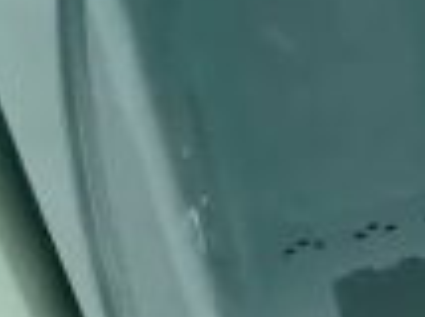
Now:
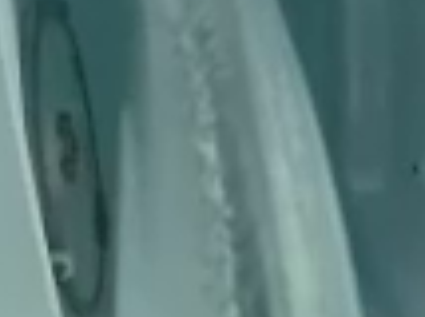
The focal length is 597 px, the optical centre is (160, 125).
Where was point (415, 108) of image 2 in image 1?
out of view
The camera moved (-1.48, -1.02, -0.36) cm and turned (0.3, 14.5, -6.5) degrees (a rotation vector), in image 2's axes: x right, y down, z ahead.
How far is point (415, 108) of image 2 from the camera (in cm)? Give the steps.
Same point in image 1: out of view, so can't triangulate
Depth by eye ≈ 31.8 cm
